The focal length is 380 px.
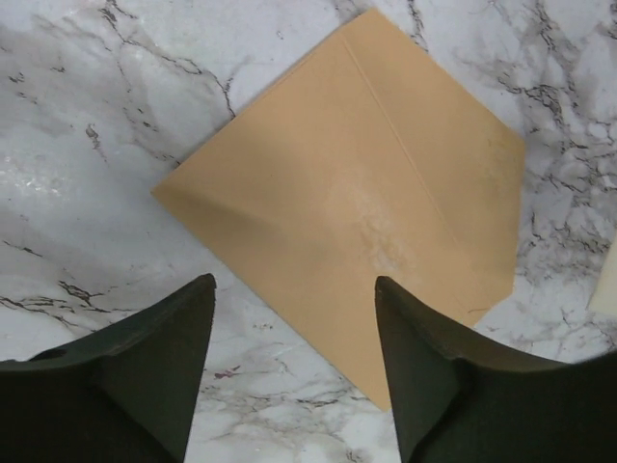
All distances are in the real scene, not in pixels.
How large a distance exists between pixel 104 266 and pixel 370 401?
19.7 cm

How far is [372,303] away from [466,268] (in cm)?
7.3

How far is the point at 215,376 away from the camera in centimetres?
21.0

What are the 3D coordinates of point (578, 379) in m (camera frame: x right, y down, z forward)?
(0.029, 0.016, 0.041)

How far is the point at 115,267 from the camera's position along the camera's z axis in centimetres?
16.9

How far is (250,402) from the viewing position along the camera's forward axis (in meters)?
0.225

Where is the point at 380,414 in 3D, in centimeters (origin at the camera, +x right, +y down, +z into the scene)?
(5.0, 13.1, 27.6)

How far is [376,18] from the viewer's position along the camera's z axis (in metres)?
0.176

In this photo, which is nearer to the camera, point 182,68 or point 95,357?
point 95,357

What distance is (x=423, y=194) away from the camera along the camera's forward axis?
0.723ft

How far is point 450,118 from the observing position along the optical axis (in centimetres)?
21.0

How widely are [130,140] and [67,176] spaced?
28 mm

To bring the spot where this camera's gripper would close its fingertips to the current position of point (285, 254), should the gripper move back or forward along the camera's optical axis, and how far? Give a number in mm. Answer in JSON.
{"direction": "forward", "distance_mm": 49}

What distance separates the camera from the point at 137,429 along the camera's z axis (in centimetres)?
8.2

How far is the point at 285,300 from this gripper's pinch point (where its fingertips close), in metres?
0.062

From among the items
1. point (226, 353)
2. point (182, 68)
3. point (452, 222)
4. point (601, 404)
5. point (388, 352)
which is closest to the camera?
point (601, 404)

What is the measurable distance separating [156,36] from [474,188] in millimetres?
191

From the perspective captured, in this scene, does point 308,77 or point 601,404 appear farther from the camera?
point 308,77

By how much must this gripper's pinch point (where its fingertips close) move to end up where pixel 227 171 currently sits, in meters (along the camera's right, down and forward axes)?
(-0.032, -0.048, 0.022)

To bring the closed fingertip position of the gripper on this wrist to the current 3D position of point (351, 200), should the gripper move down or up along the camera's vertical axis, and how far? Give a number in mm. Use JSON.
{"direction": "up", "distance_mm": 38}

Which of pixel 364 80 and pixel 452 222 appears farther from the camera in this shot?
pixel 452 222

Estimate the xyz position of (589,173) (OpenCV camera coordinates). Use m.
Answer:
(0.205, -0.046, 0.275)

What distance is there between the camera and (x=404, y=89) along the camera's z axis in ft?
0.634

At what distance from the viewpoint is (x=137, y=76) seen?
0.485 feet

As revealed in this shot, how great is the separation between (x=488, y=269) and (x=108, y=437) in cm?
25.4

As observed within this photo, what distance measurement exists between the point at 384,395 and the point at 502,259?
5.08 inches

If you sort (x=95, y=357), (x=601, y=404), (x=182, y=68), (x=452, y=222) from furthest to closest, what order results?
(x=452, y=222) → (x=182, y=68) → (x=95, y=357) → (x=601, y=404)
